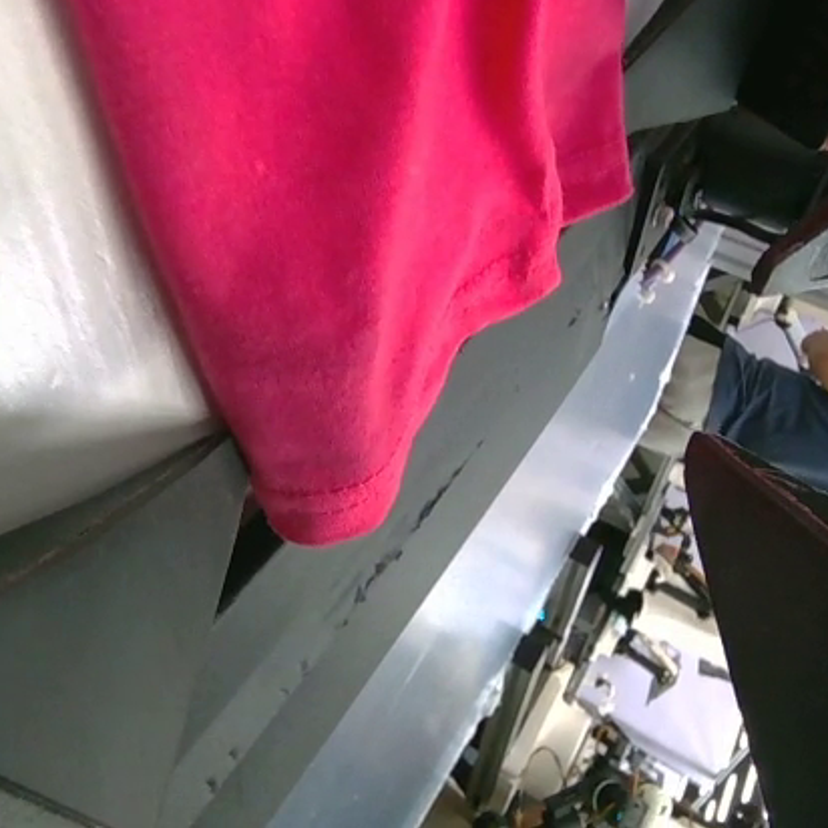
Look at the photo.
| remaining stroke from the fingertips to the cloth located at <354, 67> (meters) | 0.02 |
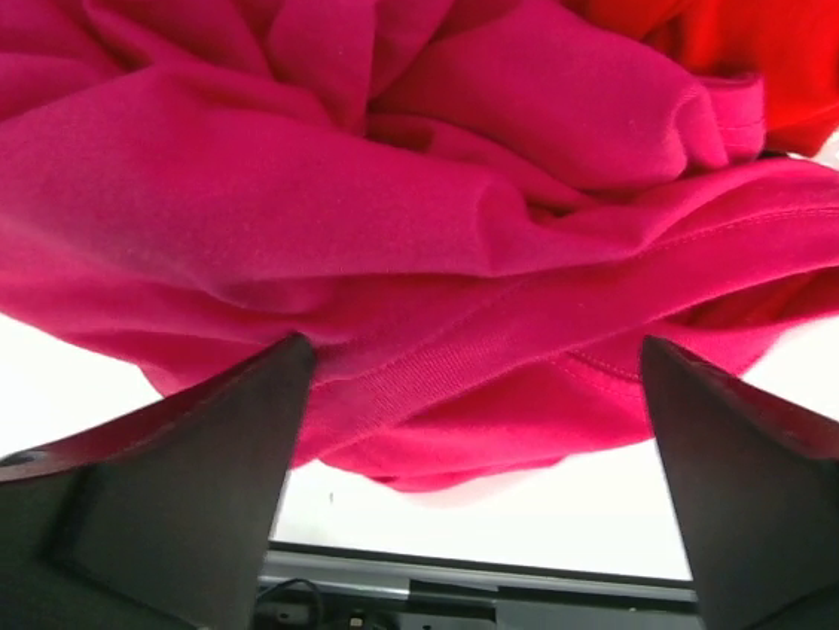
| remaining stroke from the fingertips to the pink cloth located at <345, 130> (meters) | 0.04 |
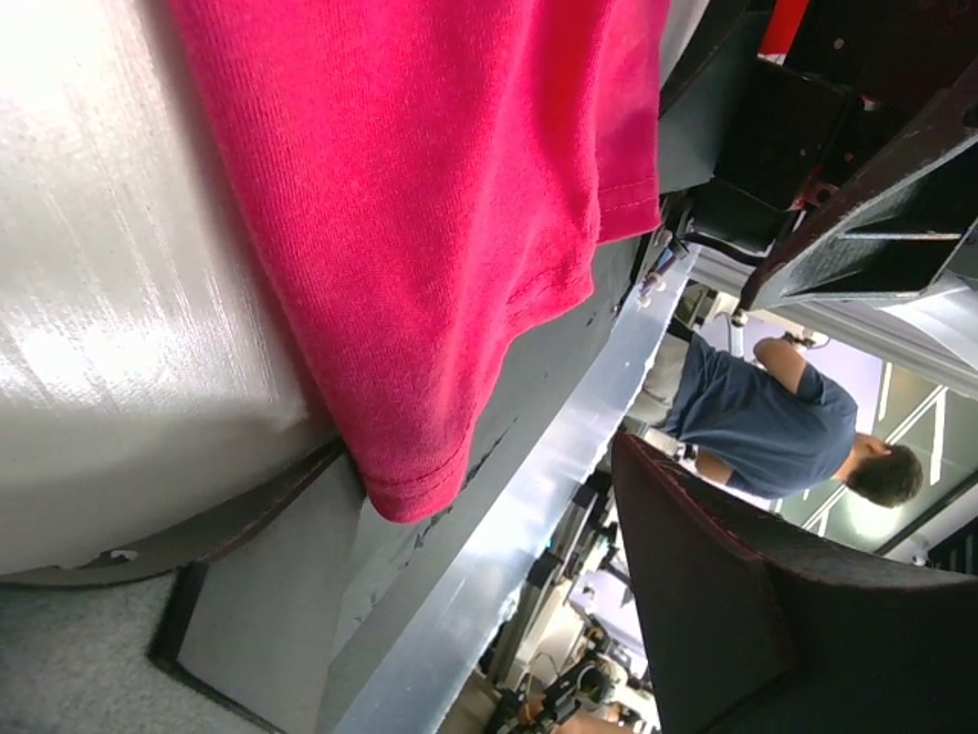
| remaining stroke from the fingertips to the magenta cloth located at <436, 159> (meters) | 0.01 |
